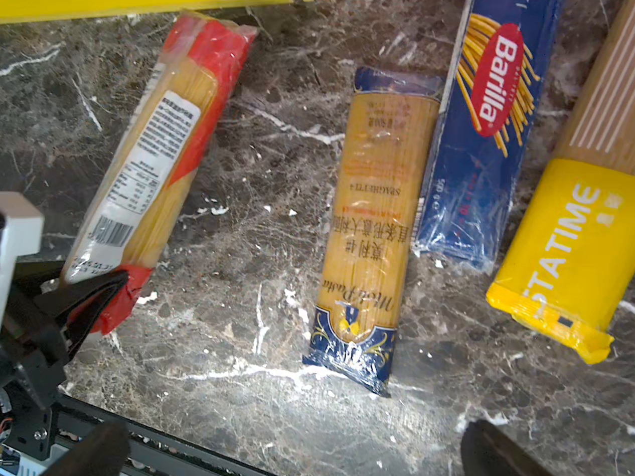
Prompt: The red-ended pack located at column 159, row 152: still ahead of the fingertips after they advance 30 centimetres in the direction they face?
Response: No.

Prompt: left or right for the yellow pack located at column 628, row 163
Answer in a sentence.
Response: The yellow pack located at column 628, row 163 lies to the gripper's right.

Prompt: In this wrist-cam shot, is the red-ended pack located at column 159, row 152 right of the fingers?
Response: No.

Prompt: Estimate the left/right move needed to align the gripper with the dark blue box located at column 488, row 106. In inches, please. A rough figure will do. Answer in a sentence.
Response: To line the gripper up with the dark blue box located at column 488, row 106, it needs to move 6 inches right.

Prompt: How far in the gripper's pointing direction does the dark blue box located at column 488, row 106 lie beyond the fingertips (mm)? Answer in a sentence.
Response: Moving straight along its axis, the tool tip reaches the level of the dark blue box located at column 488, row 106 after 216 millimetres.

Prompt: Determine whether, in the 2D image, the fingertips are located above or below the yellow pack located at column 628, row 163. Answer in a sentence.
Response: The fingertips appear below the yellow pack located at column 628, row 163 in the 2D image.

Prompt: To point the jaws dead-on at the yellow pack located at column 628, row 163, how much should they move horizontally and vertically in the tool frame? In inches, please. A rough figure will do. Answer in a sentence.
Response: In the gripper frame, pointing the fingers straight at the yellow pack located at column 628, row 163 calls for a shift of 10 inches right and 1 inch up.

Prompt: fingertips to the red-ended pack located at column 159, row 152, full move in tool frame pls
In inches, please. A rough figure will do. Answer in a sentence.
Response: Measured from the fingertips in the gripper's own frame, the red-ended pack located at column 159, row 152 lies 4 inches left, 1 inch up and 8 inches forward.

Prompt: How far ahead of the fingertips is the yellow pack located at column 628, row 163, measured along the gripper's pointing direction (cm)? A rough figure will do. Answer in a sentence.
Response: Ignoring sideways offset, the yellow pack located at column 628, row 163 is ahead of the fingertips along the approach axis by 18 centimetres.

